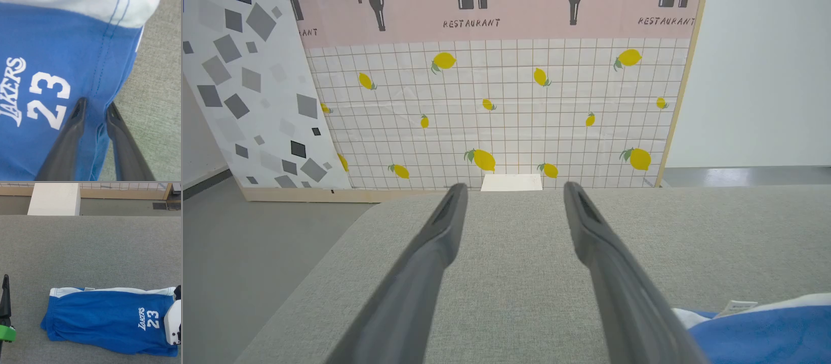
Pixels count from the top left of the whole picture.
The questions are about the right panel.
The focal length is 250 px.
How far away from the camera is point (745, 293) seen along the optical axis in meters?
0.239

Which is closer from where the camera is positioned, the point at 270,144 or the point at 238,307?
the point at 238,307

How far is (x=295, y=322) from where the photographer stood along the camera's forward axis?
0.839 feet

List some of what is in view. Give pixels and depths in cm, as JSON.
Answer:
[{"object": "lemon-print wall", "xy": [508, 101], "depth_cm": 85.8}]

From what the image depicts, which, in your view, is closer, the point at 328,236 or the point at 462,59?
the point at 462,59

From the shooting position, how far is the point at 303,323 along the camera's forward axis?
25.3cm

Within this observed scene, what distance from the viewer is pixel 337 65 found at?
2.705 feet

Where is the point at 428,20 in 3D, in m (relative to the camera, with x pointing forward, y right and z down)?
(0.757, -0.230, -0.466)

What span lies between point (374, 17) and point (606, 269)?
3.115ft

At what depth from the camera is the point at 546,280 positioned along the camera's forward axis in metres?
0.271

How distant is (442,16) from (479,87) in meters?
0.235

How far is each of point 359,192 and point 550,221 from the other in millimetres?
979

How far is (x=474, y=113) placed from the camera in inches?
34.78

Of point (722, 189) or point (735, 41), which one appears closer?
point (722, 189)

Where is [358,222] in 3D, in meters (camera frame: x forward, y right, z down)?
(0.420, -0.245, 0.085)

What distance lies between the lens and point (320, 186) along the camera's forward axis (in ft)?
3.491

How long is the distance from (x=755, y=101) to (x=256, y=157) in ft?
6.817

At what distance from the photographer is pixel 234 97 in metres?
0.887
